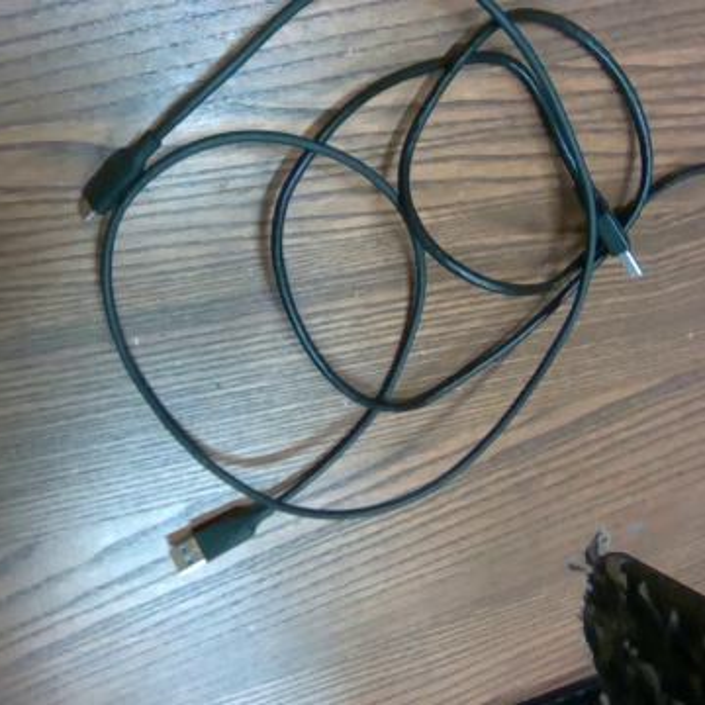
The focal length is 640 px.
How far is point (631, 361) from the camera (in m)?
0.331
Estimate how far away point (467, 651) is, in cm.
37.0
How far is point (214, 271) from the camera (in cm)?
25.5
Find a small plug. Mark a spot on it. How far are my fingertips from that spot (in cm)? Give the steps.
Where the fingertips would meet: pixel (277, 579), depth ≈ 9.5 cm
Small plug: pixel (118, 173), depth ≈ 23.0 cm
Forward = object depth - fingertip depth = 23.0 - 9.5 = 13.5 cm
Right of the fingertips ≈ -5.9 cm
Down from the fingertips ≈ -9.9 cm
Straight-line distance = √(forward² + right² + down²) = √(13.5² + (-5.9)² + (-9.9)²) = 17.8 cm
